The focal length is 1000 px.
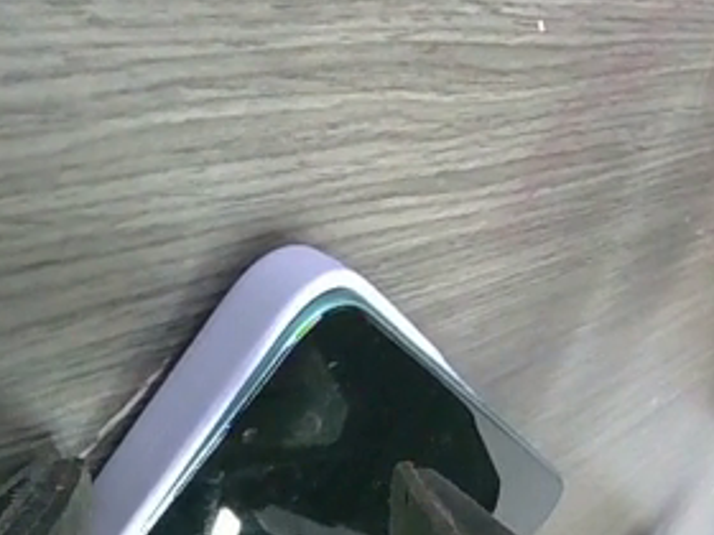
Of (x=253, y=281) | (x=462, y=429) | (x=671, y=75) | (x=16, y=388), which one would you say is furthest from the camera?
(x=671, y=75)

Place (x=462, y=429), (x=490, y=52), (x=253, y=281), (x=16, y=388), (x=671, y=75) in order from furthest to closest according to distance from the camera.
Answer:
(x=671, y=75)
(x=462, y=429)
(x=490, y=52)
(x=253, y=281)
(x=16, y=388)

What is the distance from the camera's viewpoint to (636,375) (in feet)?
1.227

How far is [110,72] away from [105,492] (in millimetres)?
65

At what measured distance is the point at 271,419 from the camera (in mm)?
159

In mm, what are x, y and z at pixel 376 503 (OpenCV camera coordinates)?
(4, 48, 202)

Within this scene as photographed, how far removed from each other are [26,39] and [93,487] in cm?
7.2

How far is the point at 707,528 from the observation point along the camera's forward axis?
729mm

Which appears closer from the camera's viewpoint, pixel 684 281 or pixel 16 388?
pixel 16 388

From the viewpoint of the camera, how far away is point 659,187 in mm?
297

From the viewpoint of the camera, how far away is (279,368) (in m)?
0.155

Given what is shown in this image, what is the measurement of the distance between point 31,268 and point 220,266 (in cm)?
3.6

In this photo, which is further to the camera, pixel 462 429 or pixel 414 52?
pixel 462 429

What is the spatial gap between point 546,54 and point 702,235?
0.564 ft

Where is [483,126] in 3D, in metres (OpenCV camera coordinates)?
(0.024, -0.027, 0.201)

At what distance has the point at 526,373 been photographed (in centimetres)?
28.3

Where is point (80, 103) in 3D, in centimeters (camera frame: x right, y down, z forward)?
(-3.3, -2.0, 11.9)

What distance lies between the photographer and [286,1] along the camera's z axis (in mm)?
141

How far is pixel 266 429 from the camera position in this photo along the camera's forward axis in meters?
0.159

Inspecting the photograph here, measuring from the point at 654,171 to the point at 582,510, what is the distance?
0.574ft

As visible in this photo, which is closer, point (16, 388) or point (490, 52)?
point (16, 388)

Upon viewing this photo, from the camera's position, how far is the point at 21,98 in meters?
0.112

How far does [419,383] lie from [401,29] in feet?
0.216
